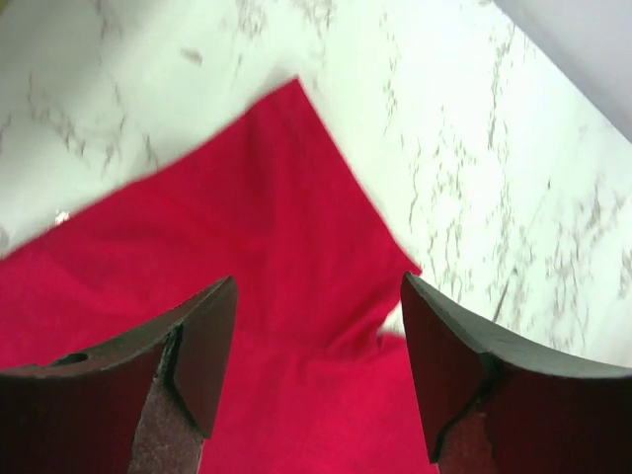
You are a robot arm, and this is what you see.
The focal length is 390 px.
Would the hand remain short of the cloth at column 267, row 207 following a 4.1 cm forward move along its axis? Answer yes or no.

yes

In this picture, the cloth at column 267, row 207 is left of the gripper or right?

left

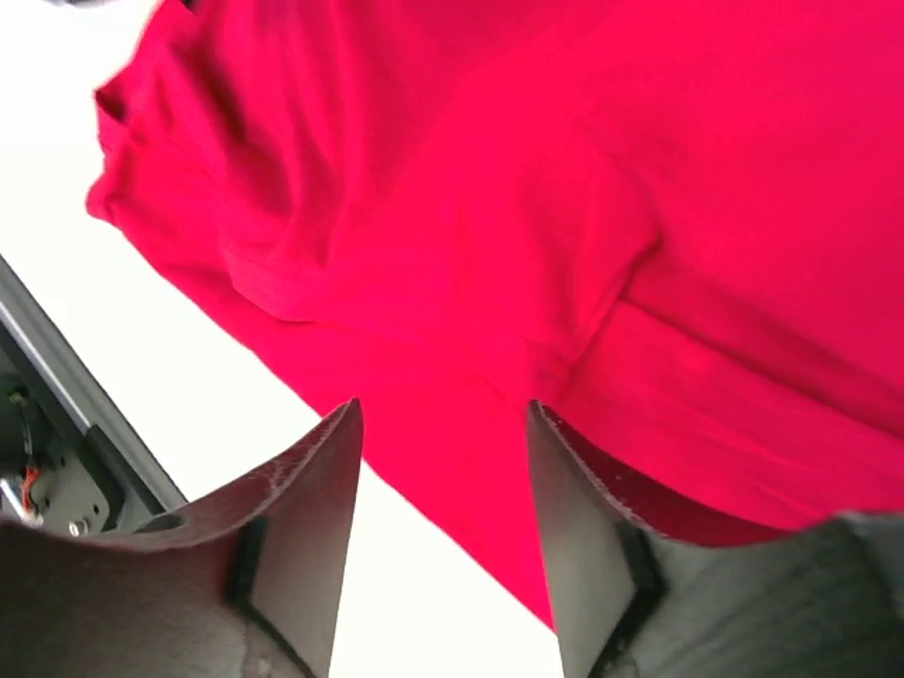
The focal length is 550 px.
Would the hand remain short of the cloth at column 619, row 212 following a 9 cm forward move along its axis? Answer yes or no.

no

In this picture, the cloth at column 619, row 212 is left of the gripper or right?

right

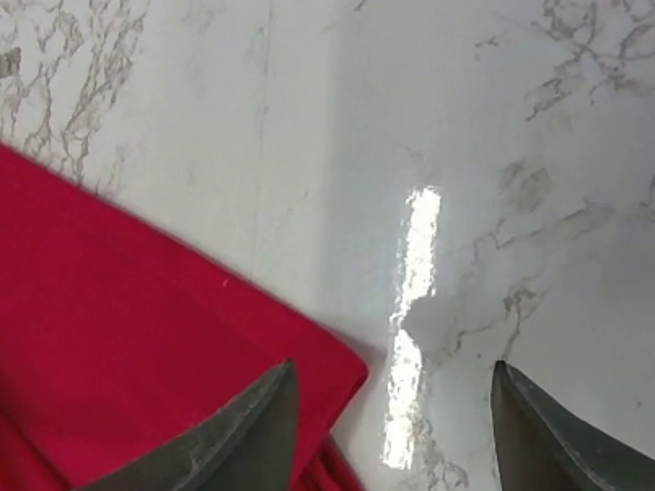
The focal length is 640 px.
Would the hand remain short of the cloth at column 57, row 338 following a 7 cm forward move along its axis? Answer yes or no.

no

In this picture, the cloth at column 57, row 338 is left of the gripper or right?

left

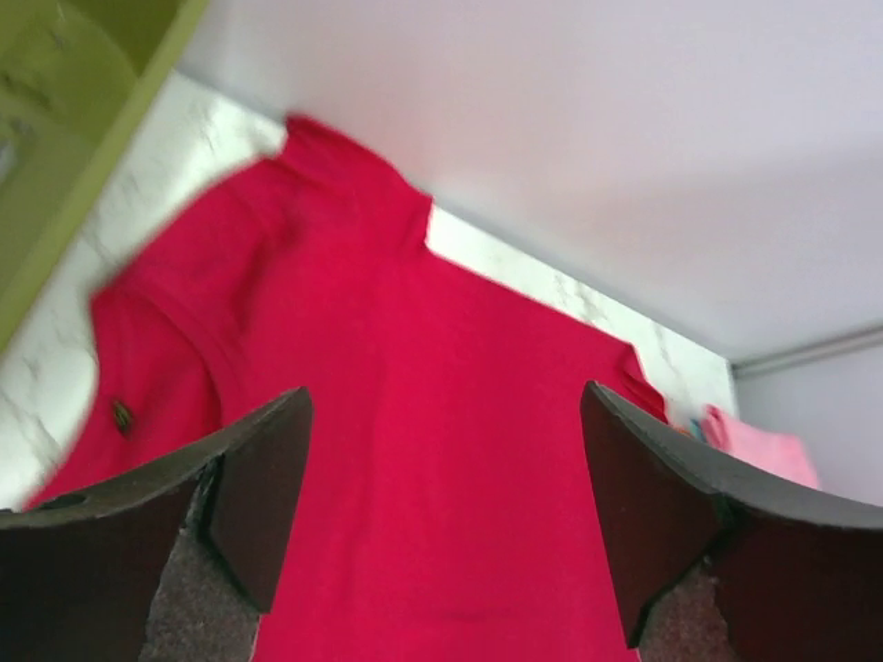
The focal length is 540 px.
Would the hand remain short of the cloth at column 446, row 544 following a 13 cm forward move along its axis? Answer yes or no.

no

